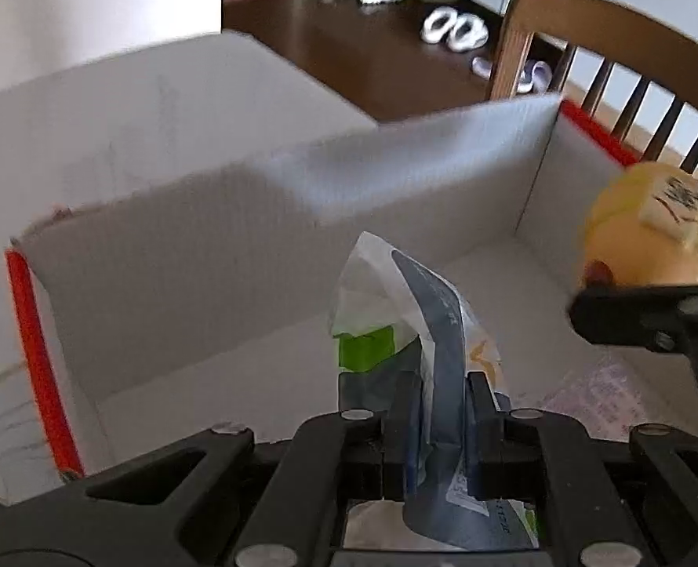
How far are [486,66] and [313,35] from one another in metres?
0.683

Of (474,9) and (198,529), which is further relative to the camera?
(474,9)

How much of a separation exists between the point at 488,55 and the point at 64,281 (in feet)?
7.122

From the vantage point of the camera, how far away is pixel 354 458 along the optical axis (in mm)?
96

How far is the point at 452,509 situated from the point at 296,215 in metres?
0.165

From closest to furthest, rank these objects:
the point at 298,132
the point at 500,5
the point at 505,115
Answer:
the point at 505,115
the point at 298,132
the point at 500,5

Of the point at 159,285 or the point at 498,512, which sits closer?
the point at 498,512

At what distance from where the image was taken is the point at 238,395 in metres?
0.283

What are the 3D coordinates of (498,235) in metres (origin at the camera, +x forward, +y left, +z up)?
(0.359, -0.093, 0.030)

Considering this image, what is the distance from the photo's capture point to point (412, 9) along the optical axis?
238.6 centimetres

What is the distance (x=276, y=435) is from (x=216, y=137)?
237 mm

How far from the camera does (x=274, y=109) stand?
44.7cm

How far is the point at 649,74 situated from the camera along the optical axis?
0.635 meters

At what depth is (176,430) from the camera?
0.267m

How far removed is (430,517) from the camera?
0.407 feet

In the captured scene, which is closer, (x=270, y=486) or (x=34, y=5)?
(x=270, y=486)

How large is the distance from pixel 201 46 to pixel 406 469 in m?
0.502

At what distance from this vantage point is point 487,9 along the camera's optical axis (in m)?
2.115

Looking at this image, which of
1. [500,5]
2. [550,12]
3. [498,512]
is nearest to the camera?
[498,512]

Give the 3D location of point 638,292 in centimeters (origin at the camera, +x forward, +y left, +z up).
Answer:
(14.8, -7.9, -0.3)

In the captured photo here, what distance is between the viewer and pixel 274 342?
306 millimetres

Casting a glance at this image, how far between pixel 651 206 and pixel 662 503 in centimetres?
11.9

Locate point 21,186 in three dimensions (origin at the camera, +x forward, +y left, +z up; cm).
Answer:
(36.8, 23.6, 6.4)
